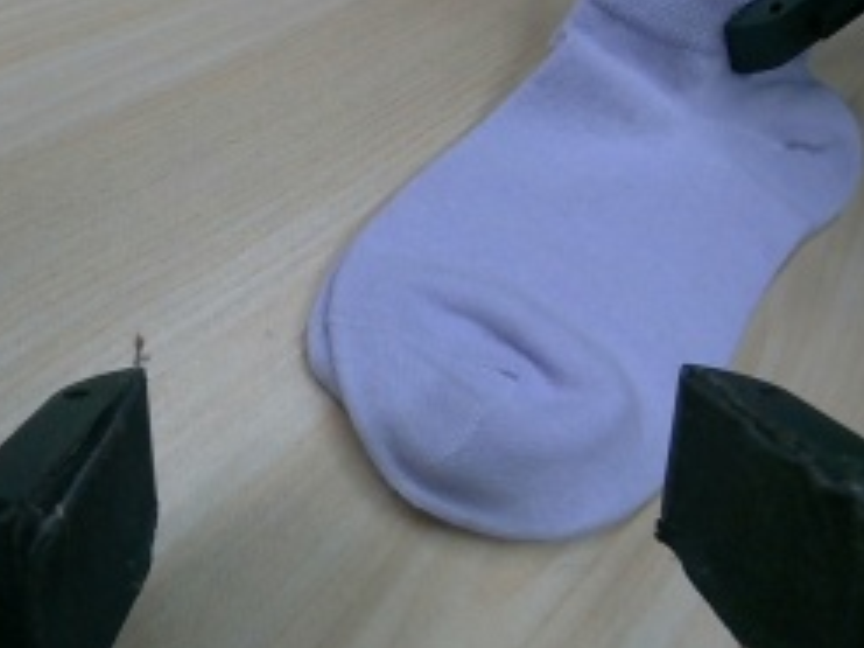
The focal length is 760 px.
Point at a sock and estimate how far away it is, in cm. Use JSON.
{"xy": [561, 267], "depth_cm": 18.0}
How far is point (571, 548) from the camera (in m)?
0.15
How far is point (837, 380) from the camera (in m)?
0.19
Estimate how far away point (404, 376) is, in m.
0.15
